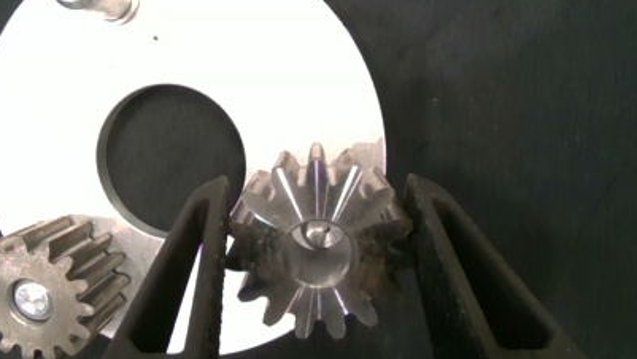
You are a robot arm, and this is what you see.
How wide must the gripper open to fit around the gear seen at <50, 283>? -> 4.0cm
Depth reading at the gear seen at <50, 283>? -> 15.1cm
